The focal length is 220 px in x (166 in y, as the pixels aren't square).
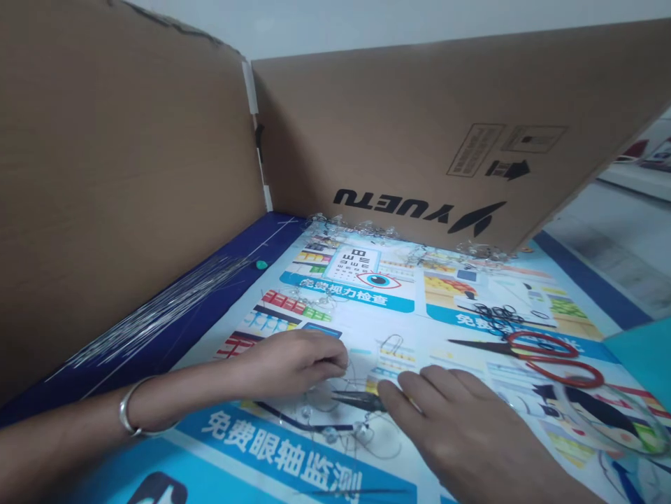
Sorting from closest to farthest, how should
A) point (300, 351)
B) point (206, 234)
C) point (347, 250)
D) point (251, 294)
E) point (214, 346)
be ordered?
point (300, 351) < point (214, 346) < point (251, 294) < point (206, 234) < point (347, 250)

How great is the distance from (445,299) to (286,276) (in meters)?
0.298

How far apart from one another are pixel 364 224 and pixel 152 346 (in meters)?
0.532

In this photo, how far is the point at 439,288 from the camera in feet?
1.502

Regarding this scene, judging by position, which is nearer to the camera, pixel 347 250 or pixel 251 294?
pixel 251 294

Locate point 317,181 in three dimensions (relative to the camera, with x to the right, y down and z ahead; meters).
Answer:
(-0.052, -0.252, 0.589)

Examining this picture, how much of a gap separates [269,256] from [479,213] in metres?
0.471

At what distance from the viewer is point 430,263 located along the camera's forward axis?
0.519 m

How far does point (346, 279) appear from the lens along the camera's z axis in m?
0.447

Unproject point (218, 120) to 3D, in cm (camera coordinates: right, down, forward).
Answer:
(-22.9, -34.1, 39.7)

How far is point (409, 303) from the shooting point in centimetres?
41.1

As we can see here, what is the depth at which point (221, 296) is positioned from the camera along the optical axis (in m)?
0.381

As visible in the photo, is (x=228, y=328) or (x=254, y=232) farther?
(x=254, y=232)

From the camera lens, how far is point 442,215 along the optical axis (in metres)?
0.541

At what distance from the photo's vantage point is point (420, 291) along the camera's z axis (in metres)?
0.442

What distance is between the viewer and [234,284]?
406 millimetres

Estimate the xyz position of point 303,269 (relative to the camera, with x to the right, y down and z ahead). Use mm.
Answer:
(-68, 48, 457)

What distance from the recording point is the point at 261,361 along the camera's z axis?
186mm

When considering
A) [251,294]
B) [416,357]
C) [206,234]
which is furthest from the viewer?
[206,234]

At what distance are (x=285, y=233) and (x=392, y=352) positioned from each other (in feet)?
1.443

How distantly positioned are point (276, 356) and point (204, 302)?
24.9 cm

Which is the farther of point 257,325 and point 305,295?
point 305,295

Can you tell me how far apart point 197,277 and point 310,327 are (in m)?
0.253
